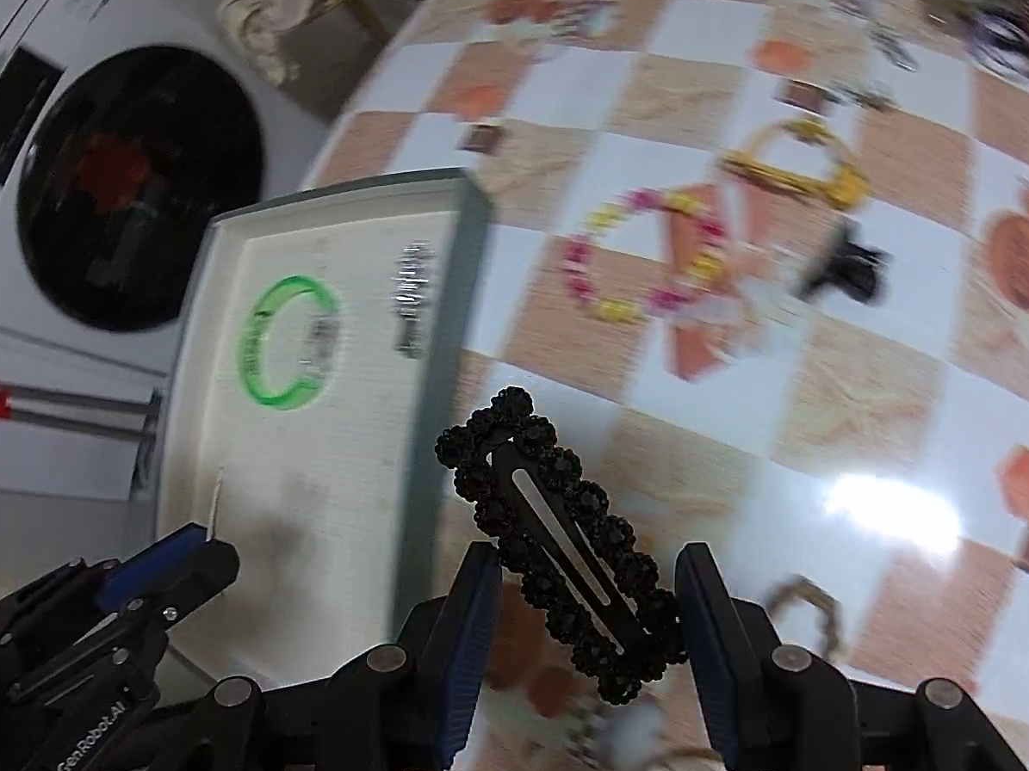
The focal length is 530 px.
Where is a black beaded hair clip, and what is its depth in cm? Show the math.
Pixel: (506, 458)
Opposite edges: (522, 576), (610, 514)
Apparent size = √((610 - 522)² + (576 - 514)²) = 108 px
Actual size ≈ 2.6 cm
Distance from the camera = focal length · actual size / apparent size = 530 · 2.6 / 108 = 12.8 cm
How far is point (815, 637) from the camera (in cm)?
18.5
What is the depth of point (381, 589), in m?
0.237
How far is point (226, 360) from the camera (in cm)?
29.0
